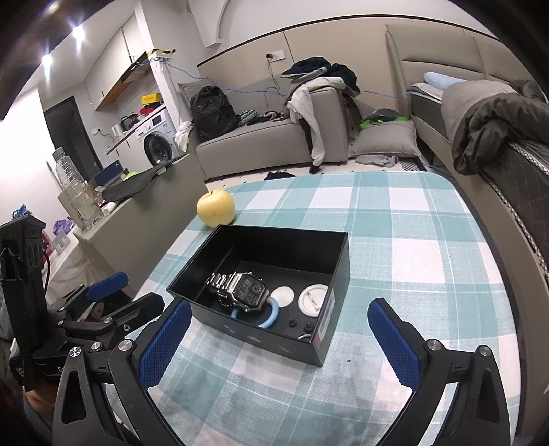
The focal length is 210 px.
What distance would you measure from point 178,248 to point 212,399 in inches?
12.26

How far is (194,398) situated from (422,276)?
30.1cm

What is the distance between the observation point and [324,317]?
15.3 cm

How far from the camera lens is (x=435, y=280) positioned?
201mm

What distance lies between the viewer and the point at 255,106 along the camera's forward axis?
63.09 inches

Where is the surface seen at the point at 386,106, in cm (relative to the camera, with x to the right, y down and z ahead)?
(89.3, -110.8, 137.4)

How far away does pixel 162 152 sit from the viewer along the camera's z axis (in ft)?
6.36

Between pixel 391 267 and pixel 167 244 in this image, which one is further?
pixel 167 244

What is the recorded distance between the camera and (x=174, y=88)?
141.3 centimetres

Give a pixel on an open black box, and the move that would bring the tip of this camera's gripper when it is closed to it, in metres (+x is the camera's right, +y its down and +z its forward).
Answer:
(309, 347), offset (0.019, 0.042, 0.008)

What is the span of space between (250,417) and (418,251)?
280 millimetres

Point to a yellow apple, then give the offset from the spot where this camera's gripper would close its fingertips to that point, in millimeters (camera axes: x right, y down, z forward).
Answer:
(216, 208), offset (-118, -91, 242)

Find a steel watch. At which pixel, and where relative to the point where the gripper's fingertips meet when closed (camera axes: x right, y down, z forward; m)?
(240,290), offset (-0.045, 0.021, 0.095)

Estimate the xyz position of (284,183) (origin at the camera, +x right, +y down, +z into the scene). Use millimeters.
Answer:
(9, -130, 493)

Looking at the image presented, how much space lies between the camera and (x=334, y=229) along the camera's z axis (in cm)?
32.1

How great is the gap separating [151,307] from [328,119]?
4.233ft

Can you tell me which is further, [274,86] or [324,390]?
[274,86]

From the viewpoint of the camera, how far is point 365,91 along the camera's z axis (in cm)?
135.3

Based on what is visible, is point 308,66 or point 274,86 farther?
point 274,86

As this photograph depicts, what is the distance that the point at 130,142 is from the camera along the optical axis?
75.56 inches

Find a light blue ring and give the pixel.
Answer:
(273, 316)
